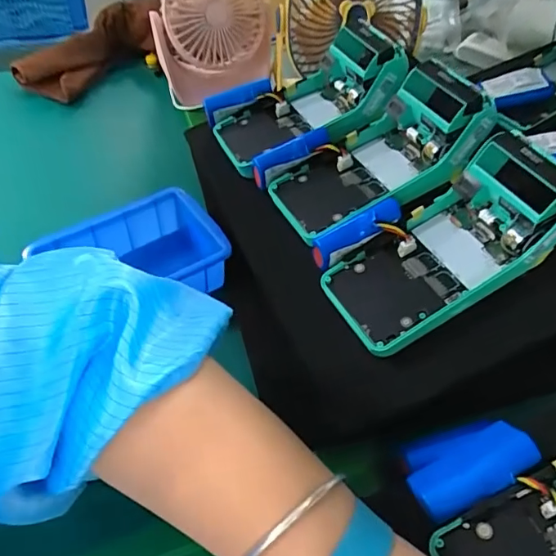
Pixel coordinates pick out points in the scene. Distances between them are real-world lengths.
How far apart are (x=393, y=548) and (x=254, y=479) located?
6.8 cm

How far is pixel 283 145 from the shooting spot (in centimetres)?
40.8

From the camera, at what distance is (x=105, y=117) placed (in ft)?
2.229

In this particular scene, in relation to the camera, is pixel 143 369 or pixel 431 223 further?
pixel 431 223

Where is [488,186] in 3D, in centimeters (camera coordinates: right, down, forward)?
(14.5, -6.3, 33.5)

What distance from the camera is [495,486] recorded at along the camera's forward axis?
256 millimetres

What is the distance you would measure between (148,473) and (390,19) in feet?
1.685

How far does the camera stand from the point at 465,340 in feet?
1.084

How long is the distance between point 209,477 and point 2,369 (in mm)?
97

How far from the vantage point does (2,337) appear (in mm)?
200

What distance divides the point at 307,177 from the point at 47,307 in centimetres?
25.9

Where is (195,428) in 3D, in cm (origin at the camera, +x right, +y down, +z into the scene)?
(-3.5, 6.4, 20.5)

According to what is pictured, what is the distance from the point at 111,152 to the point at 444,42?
0.530 m

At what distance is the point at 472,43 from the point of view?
0.687 metres

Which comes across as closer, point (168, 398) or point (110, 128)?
point (168, 398)

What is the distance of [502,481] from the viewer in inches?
10.08

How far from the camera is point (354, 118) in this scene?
43.2 cm

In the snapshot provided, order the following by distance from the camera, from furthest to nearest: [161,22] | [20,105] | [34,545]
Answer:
[20,105] → [161,22] → [34,545]

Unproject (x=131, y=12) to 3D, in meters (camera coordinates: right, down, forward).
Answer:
(-0.188, -0.341, 0.624)

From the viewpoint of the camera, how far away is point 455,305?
1.057 ft

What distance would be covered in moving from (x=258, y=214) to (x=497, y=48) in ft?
1.572

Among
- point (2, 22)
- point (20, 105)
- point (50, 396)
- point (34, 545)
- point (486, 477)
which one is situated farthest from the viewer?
point (2, 22)
